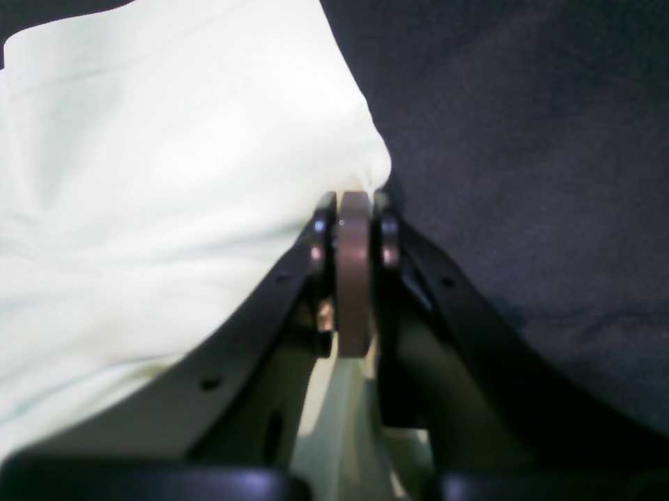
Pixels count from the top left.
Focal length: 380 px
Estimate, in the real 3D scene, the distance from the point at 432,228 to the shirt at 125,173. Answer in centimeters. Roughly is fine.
roughly 12 cm
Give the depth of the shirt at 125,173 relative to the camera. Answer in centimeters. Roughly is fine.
roughly 16 cm
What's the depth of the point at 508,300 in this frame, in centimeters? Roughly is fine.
roughly 14 cm
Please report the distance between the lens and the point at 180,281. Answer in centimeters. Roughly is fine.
roughly 15 cm
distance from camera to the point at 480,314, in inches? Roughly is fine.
roughly 3 in
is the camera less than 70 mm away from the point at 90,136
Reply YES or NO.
NO
